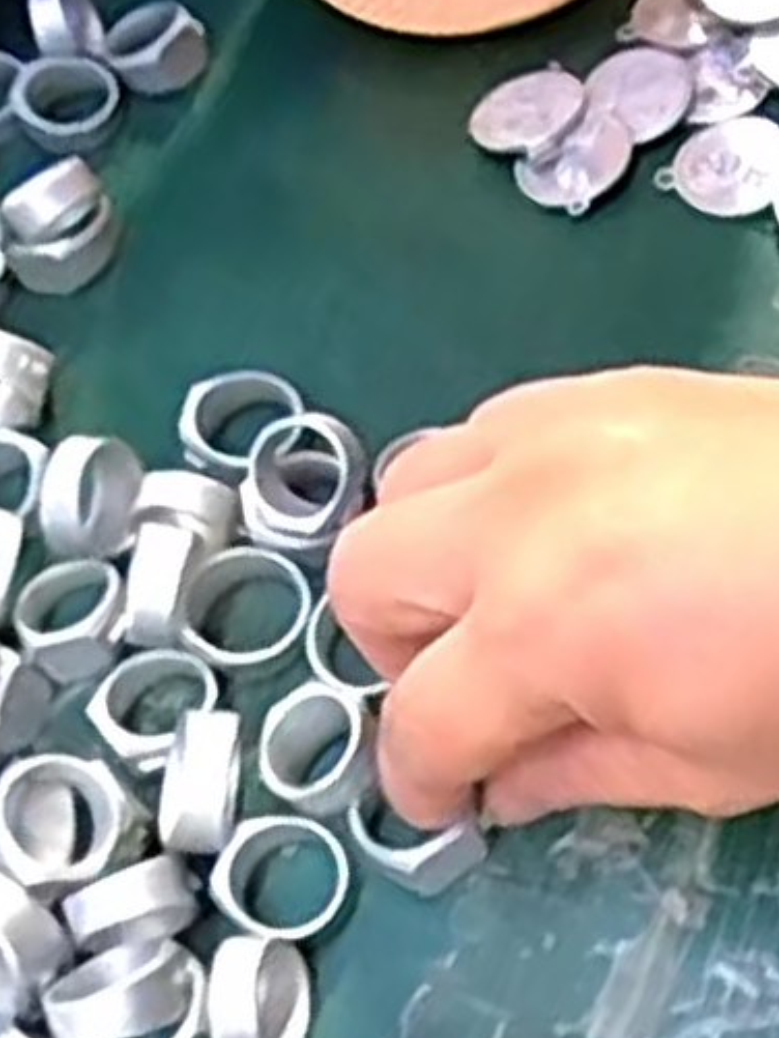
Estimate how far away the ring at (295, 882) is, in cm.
29.7
